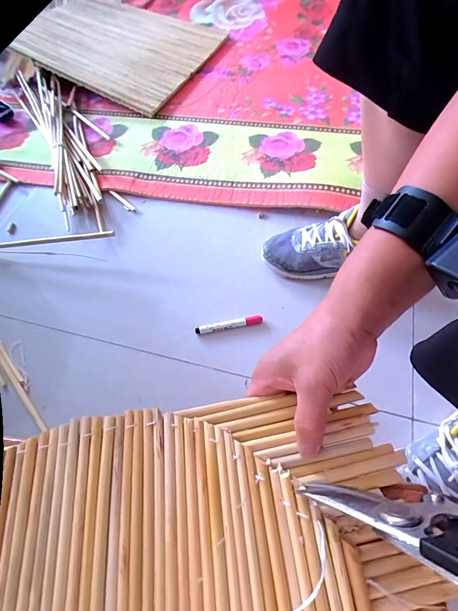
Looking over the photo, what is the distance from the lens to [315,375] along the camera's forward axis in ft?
0.751

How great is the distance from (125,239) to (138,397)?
313 millimetres

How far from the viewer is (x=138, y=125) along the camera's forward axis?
0.815 m

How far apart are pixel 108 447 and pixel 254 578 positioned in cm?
12.3

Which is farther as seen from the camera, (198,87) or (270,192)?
(198,87)

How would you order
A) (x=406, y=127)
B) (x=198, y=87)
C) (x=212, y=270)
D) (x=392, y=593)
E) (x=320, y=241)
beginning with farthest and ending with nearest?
(x=198, y=87) > (x=212, y=270) > (x=320, y=241) > (x=406, y=127) > (x=392, y=593)

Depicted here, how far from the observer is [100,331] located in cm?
56.6

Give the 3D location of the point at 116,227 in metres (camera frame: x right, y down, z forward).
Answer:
(-0.224, -0.155, 0.672)

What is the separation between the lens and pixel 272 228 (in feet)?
2.161

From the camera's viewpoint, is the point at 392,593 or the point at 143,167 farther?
the point at 143,167

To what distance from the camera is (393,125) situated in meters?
0.353

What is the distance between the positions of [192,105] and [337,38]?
2.032ft

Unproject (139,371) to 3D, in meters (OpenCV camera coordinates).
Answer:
(-0.140, 0.104, 0.528)

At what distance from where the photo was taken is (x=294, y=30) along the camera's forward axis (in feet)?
3.328

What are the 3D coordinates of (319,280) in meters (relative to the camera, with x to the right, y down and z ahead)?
(0.158, -0.043, 0.590)

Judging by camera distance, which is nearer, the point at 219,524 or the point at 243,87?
the point at 219,524

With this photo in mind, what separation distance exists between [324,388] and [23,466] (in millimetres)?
212

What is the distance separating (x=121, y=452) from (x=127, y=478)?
18 millimetres

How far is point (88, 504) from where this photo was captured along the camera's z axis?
219mm

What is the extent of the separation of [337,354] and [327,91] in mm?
855

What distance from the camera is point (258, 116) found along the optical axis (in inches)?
31.66

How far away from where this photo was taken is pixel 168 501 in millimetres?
223

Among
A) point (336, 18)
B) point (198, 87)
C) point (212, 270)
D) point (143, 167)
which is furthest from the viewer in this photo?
point (198, 87)
